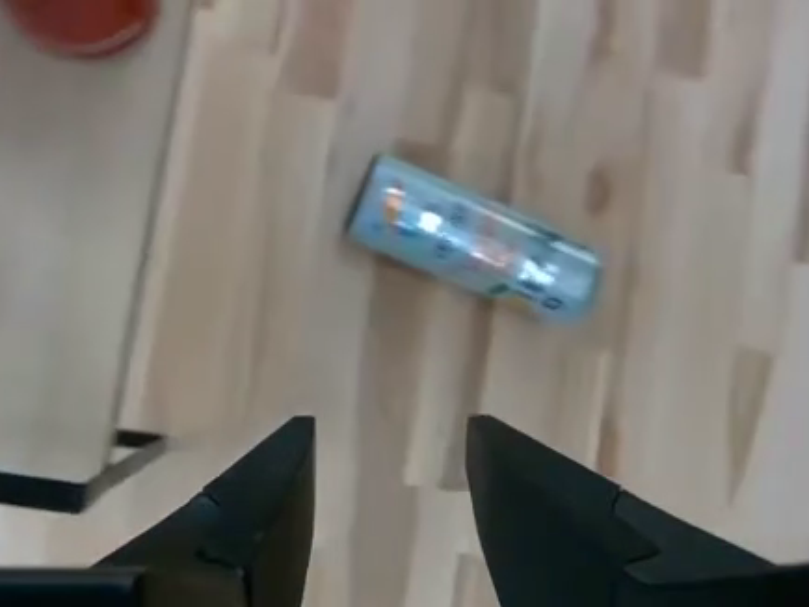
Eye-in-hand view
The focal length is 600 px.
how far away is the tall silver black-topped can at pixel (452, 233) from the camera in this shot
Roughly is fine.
36cm
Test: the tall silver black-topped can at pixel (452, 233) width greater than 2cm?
yes
